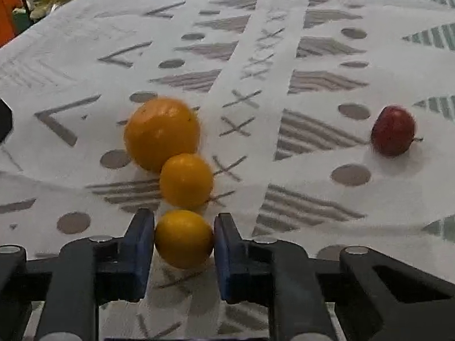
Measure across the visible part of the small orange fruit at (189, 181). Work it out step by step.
Real size ≈ 2.5 cm
Edges: (159, 181), (213, 181)
Size in pixels = 213 - 159 = 54 px
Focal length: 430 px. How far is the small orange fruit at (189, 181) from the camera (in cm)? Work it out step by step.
Depth = focal length × real size / size in pixels = 430 × 2.5 / 54 = 19.9 cm
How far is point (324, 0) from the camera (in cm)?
35.3
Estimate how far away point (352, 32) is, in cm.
29.7
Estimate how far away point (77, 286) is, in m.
0.07
